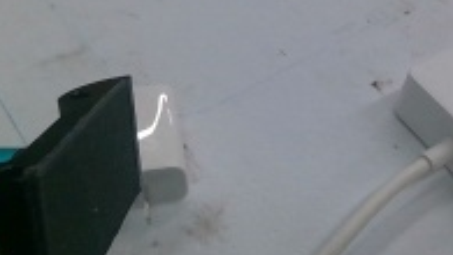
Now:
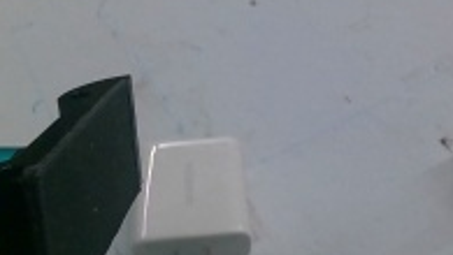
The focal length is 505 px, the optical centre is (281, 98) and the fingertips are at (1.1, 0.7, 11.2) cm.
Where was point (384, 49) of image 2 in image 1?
[318, 7]
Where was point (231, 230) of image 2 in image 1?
[164, 166]
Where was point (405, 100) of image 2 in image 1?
[338, 51]
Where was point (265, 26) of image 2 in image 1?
out of view
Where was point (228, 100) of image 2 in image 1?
[167, 60]
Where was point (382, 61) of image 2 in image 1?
[316, 17]
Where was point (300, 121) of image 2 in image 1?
[237, 75]
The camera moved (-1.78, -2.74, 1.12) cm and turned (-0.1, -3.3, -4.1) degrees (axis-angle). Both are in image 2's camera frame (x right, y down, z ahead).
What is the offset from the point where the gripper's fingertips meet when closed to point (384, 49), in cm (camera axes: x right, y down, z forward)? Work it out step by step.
Same point in image 1: (318, 7)
Lens distortion: small
With the camera's turn undone = (318, 7) rotated by (0.1, 3.3, 4.1) degrees = (354, 9)
Disparity in y = 9 - 49 = -40 px
Pixels from centre = 9 - 98 = -89 px
Depth = (focal length · move down - pixels from centre · move ahead) / disparity = (505 · (-2.74) - (-89) · 1.12) / (-40) = (-1383.7 - (-99.68)) / (-40) = -1284.02 / (-40) = 32.1 cm
Right of the camera = (x - centre x) · depth / focal length = (384 - 281) · 32.1 / 505 = 6.5 cm
Down from the camera = (y - centre y) · depth / focal length = (49 - 98) · 32.1 / 505 = -3.1 cm
From the fingertips = (right, down, depth) - fingertips = (6.5, -3.1, 32.1) - (1.1, 0.7, 11.2) = (5.4, -3.8, 20.9) cm
Between the fingers? no
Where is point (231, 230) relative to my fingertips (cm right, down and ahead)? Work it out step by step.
Same point in image 1: (164, 166)
Lens distortion: small
With the camera's turn undone = (164, 166) rotated by (0.1, 3.3, 4.1) degrees = (190, 157)
Disparity in y = 157 - 230 = -73 px
Pixels from centre = 157 - 98 = 59 px
Depth = (focal length · move down - pixels from centre · move ahead) / disparity = (505 · (-2.74) - 59 · 1.12) / (-73) = (-1383.7 - 66.08) / (-73) = -1449.78 / (-73) = 19.9 cm
Right of the camera = (x - centre x) · depth / focal length = (231 - 281) · 19.9 / 505 = -2.0 cm
Down from the camera = (y - centre y) · depth / focal length = (230 - 98) · 19.9 / 505 = 5.2 cm
From the fingertips = (right, down, depth) - fingertips = (-2.0, 5.2, 19.9) - (1.1, 0.7, 11.2) = (-3.1, 4.5, 8.7) cm
Between the fingers? no
